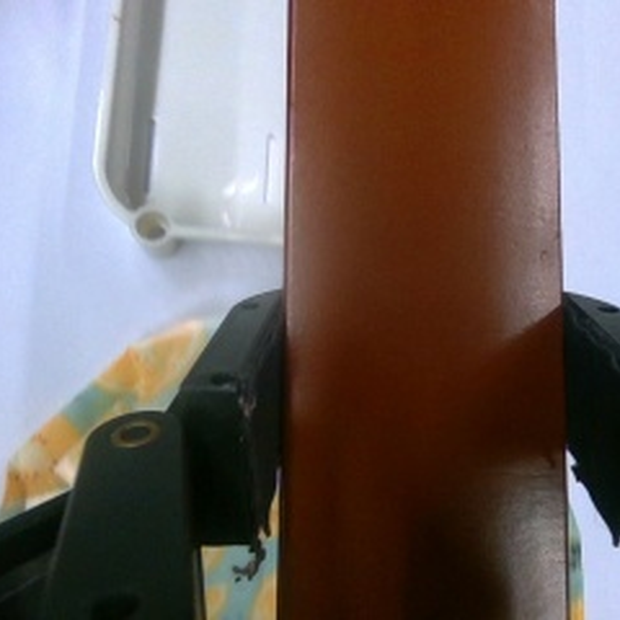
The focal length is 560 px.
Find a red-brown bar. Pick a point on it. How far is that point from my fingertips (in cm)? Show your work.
Where the fingertips would meet: at (410, 342), depth ≈ 11.2 cm
Red-brown bar: at (424, 520), depth ≈ 8.0 cm
Ahead = object depth − fingertip depth = 8.0 − 11.2 = -3.2 cm
Right of the fingertips ≈ 0.0 cm
Down from the fingertips ≈ 2.3 cm
Distance = √(ahead² + right² + down²) = √((-3.2)² + 0.0² + 2.3²) = 3.9 cm
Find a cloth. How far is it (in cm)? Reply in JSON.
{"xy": [135, 386], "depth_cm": 24.1}
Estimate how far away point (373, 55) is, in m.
0.09
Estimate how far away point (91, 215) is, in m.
0.25
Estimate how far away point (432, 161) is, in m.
0.08
